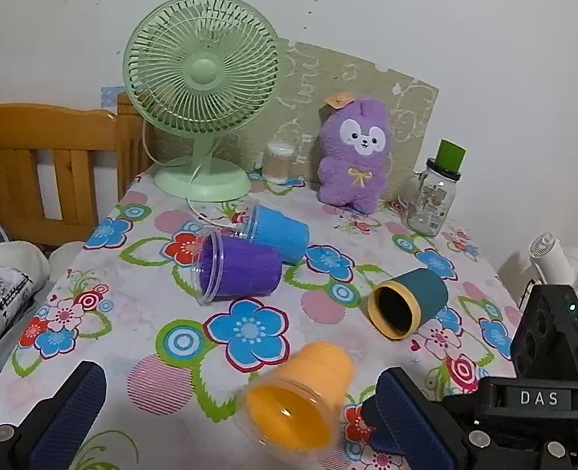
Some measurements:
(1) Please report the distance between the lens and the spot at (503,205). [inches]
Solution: 29.5 inches
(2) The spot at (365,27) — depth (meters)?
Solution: 0.531 meters
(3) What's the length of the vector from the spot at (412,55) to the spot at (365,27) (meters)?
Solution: 0.113 meters
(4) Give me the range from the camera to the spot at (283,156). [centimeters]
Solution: 61.2 centimeters
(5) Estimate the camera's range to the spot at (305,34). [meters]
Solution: 0.537 meters
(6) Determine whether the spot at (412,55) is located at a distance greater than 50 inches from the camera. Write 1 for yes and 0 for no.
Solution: 0
